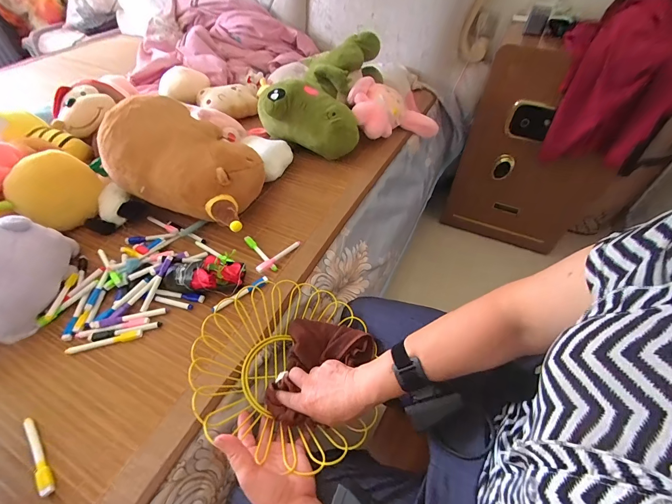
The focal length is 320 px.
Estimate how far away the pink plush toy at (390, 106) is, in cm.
98.5
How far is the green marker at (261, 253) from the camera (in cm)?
65.9
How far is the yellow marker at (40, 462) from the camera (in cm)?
41.4
